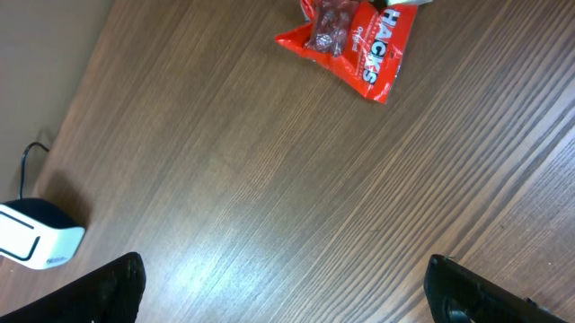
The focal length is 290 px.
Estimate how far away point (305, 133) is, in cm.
41.1
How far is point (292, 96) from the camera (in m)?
0.413
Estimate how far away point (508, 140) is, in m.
0.347
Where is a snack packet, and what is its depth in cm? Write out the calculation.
Pixel: (352, 39)
Endpoints: (303, 25), (403, 55)
Size in pixels = √((403 - 303)² + (55 - 25)²) = 104 px
True size ≈ 12.7 cm
Depth = focal length · true size / size in pixels = 290 · 12.7 / 104 = 35.4 cm
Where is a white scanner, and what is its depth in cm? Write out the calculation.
Pixel: (40, 233)
Endpoints: (42, 200), (42, 268)
Size in pixels = 268 - 200 = 68 px
True size ≈ 11.9 cm
Depth = focal length · true size / size in pixels = 290 · 11.9 / 68 = 50.8 cm
